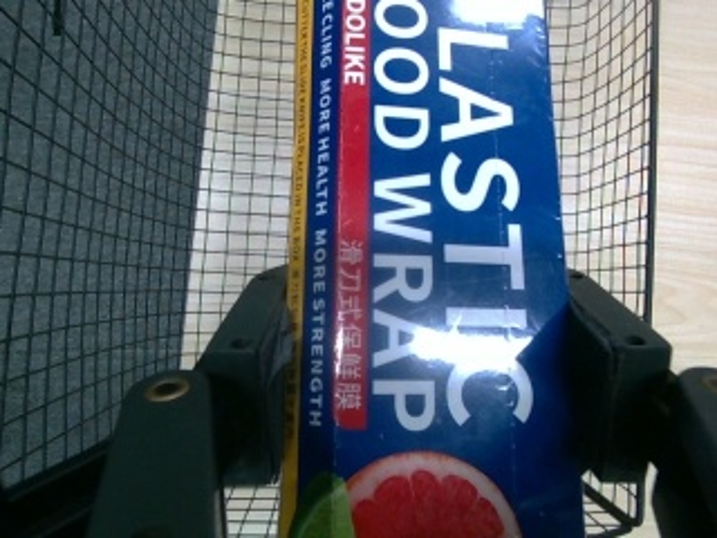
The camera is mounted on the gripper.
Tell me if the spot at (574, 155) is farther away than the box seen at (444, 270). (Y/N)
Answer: Y.
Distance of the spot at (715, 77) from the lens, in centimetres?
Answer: 36.8cm.
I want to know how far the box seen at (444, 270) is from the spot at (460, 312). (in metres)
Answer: 0.008m.
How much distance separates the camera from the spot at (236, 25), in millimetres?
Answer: 352mm.
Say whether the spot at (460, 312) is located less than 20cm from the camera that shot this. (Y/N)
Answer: Y.
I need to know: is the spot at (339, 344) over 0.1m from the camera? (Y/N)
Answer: N.
